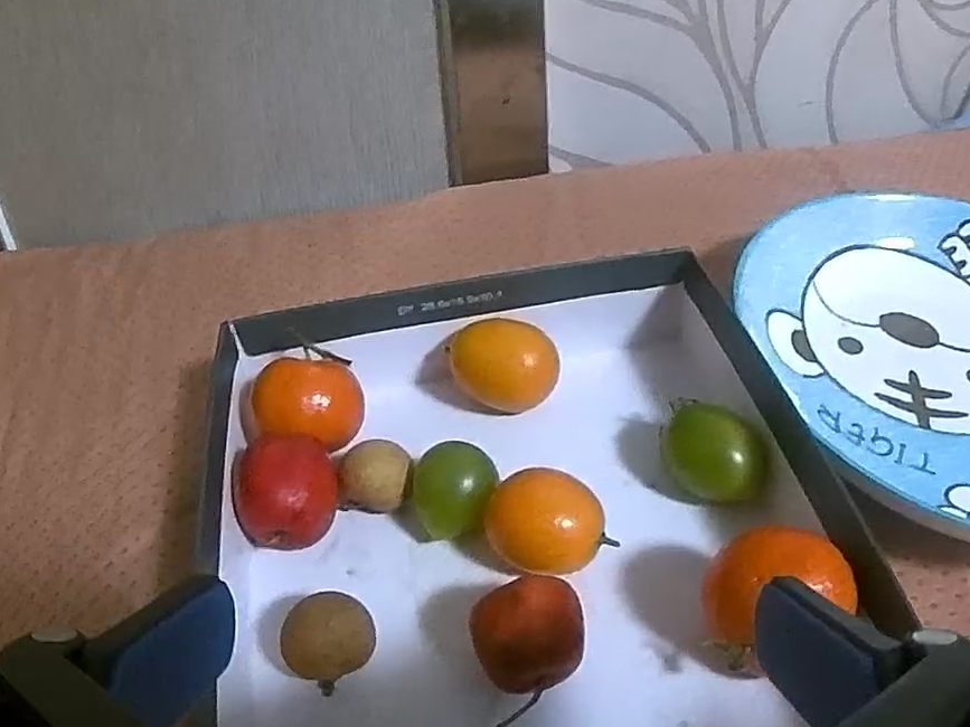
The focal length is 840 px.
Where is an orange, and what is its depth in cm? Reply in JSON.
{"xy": [298, 398], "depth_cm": 25.8}
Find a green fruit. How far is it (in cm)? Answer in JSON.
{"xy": [714, 453], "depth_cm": 24.5}
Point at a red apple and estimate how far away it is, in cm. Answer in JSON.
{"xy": [285, 483], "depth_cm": 23.7}
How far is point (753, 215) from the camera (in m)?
0.384
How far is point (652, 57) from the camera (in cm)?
49.9
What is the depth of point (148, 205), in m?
0.442
